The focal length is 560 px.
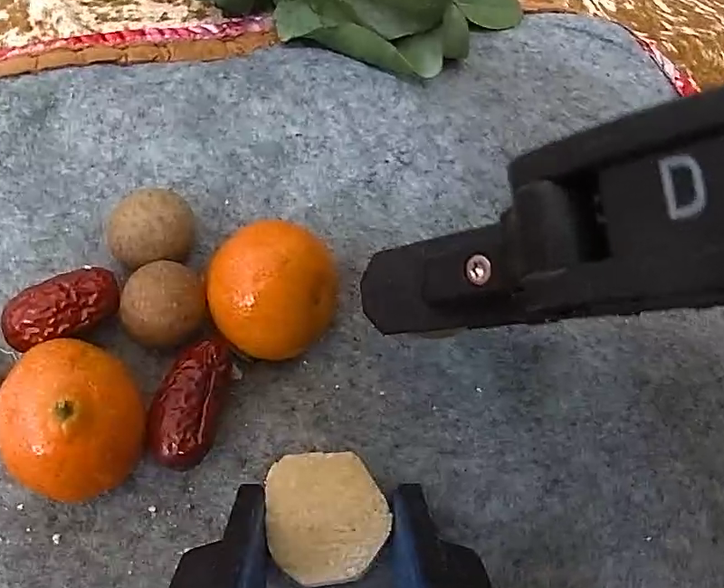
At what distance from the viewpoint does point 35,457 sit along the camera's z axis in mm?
92

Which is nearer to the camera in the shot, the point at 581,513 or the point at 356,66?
the point at 581,513

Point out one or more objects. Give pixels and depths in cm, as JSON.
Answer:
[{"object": "grey felt mat", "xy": [538, 488], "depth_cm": 12.7}, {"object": "beige chunk", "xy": [327, 529], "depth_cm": 10.4}]

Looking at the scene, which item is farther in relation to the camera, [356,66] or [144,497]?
[356,66]

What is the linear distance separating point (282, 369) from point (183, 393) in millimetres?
29

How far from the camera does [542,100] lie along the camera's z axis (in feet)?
0.695

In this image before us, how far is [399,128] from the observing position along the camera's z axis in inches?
6.96

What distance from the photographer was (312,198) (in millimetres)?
165

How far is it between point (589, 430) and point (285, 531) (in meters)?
0.085

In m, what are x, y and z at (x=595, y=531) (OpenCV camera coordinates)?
(0.058, 0.056, 0.119)

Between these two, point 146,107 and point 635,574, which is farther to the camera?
point 146,107

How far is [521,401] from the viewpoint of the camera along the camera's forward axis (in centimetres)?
14.3

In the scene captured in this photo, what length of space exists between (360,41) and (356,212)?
6.4cm

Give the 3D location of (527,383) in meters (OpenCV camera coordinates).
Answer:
(0.045, 0.024, 0.147)

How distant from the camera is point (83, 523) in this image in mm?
108

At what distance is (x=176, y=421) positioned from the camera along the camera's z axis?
11.3 cm

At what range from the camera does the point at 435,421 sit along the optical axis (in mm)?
137

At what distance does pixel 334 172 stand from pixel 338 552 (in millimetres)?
111
